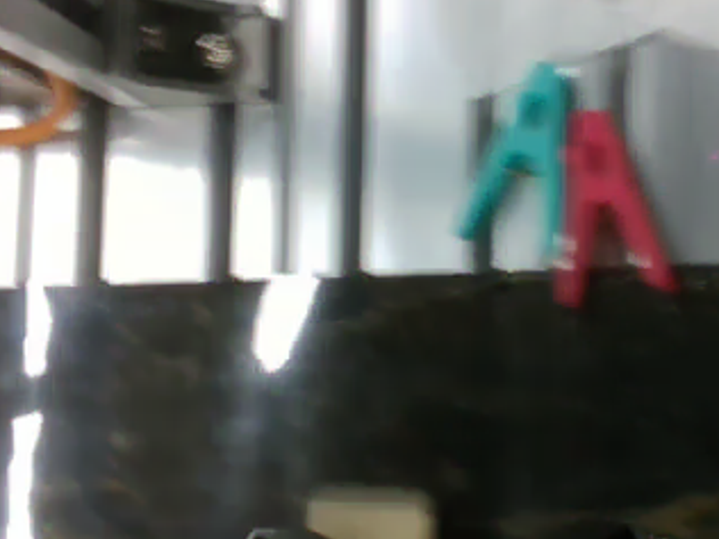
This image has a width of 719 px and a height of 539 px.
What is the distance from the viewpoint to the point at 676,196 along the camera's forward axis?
29.3 cm

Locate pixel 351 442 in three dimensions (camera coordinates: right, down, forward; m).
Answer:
(-0.002, 0.051, 0.305)

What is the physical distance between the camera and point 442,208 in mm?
305

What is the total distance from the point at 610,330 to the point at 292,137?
11.2cm

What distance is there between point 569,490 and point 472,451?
30 millimetres

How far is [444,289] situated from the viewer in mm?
303

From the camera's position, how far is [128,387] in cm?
31.8

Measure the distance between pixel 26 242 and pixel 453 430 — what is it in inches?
5.64

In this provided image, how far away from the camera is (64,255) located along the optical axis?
0.325 meters

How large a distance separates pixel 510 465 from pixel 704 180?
100mm

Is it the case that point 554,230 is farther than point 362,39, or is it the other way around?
point 362,39

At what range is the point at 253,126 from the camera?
317mm

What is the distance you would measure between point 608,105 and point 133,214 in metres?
0.148

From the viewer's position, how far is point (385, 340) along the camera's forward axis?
1.001 ft

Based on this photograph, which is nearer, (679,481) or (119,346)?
(679,481)

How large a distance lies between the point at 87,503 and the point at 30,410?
33mm

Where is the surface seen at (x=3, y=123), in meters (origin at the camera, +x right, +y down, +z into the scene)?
(-0.109, -0.045, 0.330)

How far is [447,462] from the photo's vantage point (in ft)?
0.984

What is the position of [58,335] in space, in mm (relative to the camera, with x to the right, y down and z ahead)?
(-91, 20, 323)

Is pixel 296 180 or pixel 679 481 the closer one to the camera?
pixel 679 481

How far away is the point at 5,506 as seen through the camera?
322 millimetres
